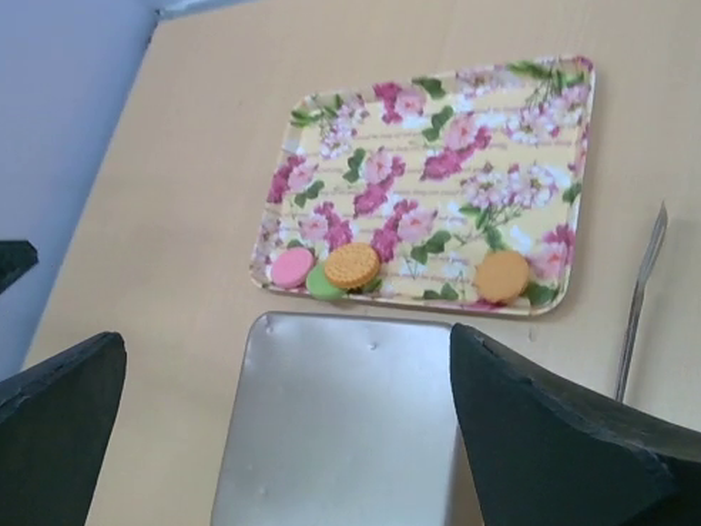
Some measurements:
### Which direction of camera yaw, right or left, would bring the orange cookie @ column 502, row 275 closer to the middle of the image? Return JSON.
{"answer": "right"}

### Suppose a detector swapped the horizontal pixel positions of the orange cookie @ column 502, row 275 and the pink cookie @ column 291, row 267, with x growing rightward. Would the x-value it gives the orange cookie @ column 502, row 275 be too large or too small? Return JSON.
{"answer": "too small"}

